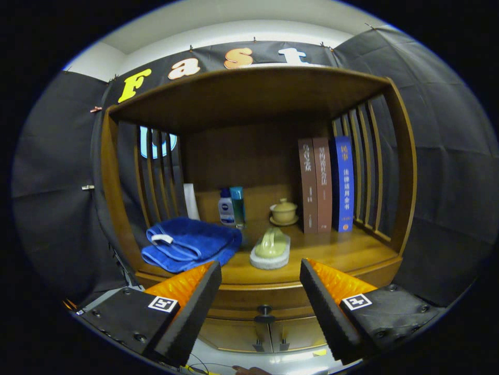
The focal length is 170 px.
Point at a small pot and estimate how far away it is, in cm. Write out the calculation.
Location: (283, 210)
Endpoints: (273, 219), (294, 203)
Apparent span = sqrt((294 - 273)**2 + (219 - 203)**2) = 26 px
Actual span ~ 7.9 cm
Distance from the camera = focal length * actual span / apparent span = 170 * 7.9 / 26 = 51.7 cm
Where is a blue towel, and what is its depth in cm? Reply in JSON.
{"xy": [192, 242], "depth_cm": 29.3}
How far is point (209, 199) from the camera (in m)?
0.577
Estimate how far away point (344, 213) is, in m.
0.382
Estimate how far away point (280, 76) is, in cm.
20.1
